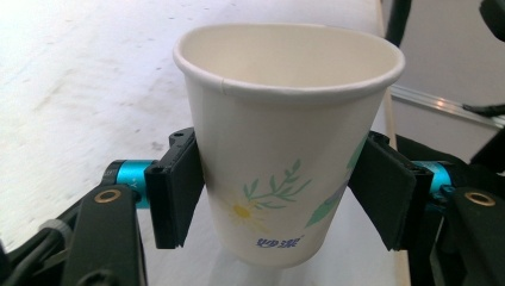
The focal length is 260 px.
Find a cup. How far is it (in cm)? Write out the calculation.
Position in the image: (245, 70)
Edges: (288, 24), (288, 266)
Span in pixels = 266 − 24 = 242 px
Real span ≈ 8.9 cm
Depth = focal length × real span ÷ span in pixels = 260 × 8.9 ÷ 242 = 9.6 cm
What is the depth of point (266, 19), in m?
0.288
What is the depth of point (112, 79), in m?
0.214
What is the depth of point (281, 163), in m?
0.067
